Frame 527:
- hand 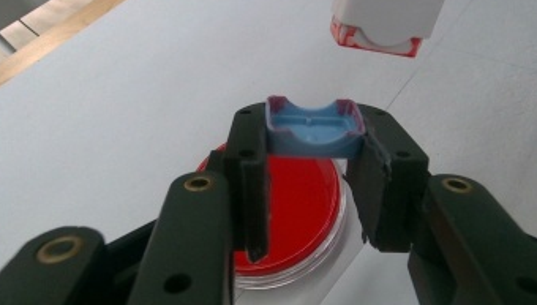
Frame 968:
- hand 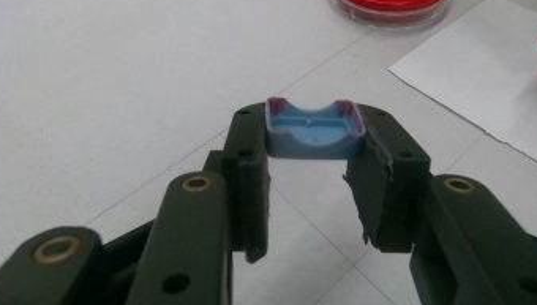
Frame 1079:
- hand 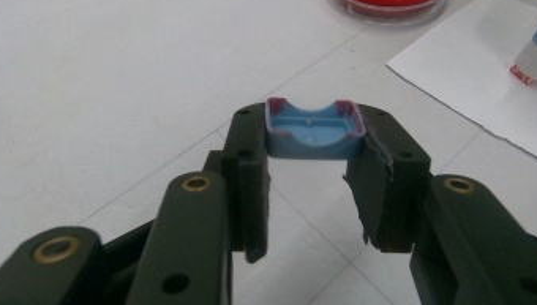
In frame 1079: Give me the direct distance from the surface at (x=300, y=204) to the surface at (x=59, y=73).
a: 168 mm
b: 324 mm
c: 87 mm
a
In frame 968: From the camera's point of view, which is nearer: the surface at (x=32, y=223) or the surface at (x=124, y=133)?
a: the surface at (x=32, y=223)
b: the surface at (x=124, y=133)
a
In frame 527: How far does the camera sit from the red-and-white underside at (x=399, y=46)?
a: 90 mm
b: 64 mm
a
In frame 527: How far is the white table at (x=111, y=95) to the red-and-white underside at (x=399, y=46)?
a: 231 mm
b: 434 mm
a
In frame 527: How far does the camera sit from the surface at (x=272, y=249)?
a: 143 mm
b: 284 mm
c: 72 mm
a
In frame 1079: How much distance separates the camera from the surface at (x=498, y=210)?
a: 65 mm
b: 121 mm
a
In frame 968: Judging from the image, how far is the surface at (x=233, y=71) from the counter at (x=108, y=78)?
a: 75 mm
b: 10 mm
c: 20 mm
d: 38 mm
a
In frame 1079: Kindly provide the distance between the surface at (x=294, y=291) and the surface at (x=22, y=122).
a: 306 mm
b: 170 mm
b
